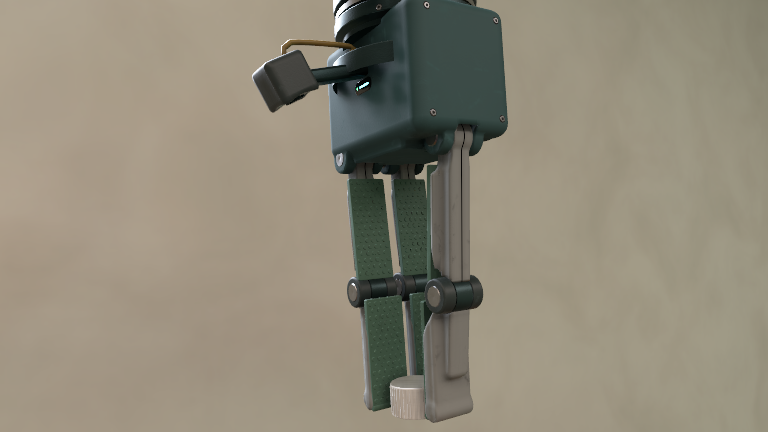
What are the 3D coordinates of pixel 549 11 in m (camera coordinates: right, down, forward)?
(0.509, -0.628, 1.591)

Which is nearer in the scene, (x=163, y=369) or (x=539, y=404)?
(x=163, y=369)

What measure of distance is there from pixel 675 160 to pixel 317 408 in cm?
157.1

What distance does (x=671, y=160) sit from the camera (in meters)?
1.890

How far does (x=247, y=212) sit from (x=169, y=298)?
8.85 inches

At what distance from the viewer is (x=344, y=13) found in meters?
0.301

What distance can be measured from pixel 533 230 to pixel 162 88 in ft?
3.410

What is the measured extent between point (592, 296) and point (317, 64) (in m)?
1.097

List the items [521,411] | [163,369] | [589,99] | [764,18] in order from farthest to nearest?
1. [764,18]
2. [589,99]
3. [521,411]
4. [163,369]

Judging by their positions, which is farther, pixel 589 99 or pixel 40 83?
pixel 589 99

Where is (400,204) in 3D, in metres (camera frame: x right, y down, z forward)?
(0.011, -0.008, 0.351)

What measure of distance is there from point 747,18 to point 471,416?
2.132 m

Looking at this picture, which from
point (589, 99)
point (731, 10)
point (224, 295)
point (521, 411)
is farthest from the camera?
point (731, 10)

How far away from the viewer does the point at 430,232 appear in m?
0.289

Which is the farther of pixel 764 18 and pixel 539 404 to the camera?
pixel 764 18

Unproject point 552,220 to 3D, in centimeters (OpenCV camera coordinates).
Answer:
(50.4, 1.3, 154.8)

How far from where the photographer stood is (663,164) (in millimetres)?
1862

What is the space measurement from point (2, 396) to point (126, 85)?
572 mm

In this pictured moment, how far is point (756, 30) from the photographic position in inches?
90.08

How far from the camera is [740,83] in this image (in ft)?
7.177

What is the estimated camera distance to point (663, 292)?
5.972 ft

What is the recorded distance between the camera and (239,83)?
1081 mm

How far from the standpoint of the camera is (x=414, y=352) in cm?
33.6
